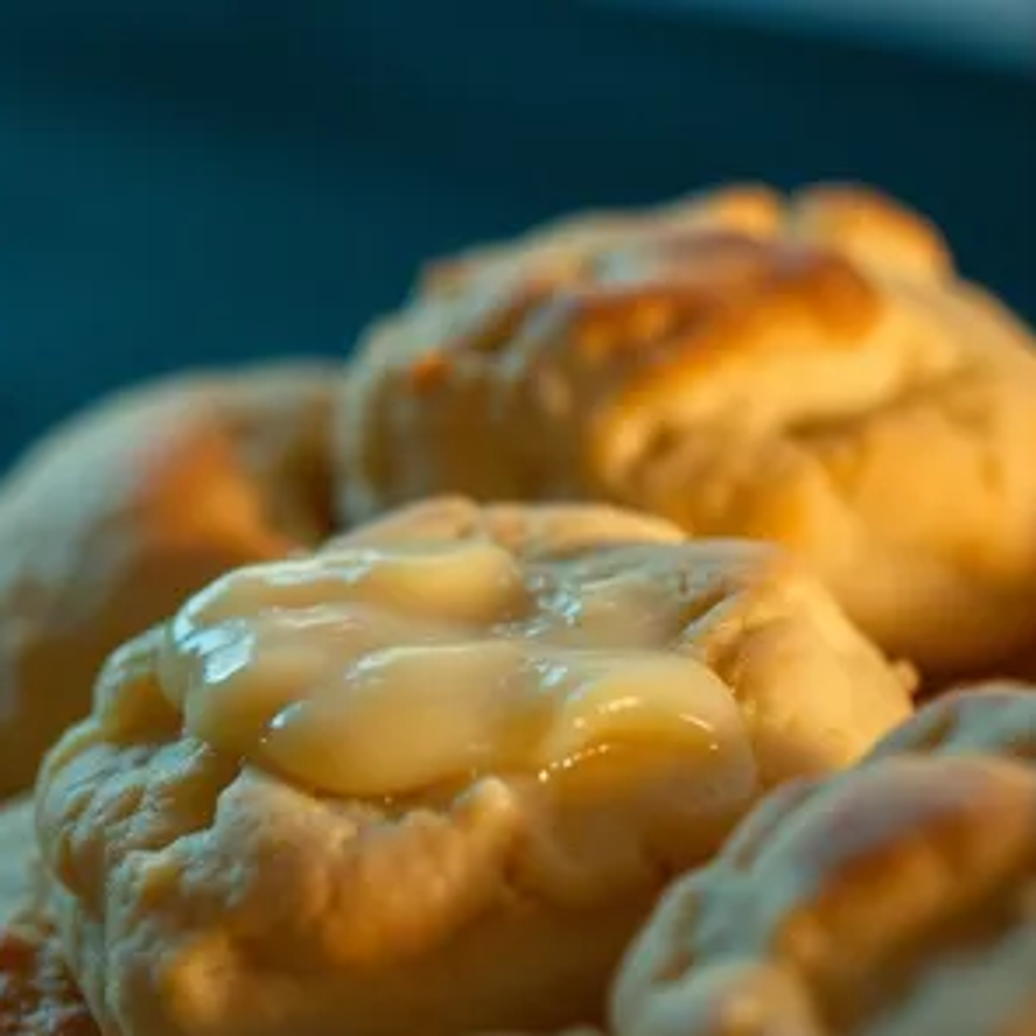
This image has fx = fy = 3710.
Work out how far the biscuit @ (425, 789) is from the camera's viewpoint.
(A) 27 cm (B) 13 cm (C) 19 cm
A
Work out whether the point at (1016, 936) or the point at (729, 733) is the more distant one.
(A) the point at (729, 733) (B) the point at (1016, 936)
A
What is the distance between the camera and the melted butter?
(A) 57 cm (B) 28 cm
B
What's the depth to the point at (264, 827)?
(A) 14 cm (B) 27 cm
B
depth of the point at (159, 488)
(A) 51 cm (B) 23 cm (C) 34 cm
C
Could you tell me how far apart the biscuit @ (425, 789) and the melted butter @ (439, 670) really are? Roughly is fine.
1 cm
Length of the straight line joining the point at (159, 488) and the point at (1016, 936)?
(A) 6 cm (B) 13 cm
B
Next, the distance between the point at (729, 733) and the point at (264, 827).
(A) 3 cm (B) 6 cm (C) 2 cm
A
